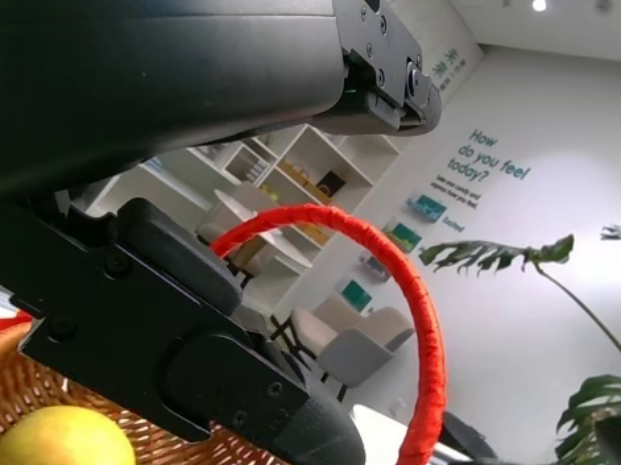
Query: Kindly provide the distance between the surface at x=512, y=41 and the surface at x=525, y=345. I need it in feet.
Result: 7.6 feet
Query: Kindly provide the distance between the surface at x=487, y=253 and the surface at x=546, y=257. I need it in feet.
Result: 0.8 feet
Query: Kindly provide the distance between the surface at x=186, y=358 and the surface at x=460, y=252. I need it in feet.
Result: 7.3 feet
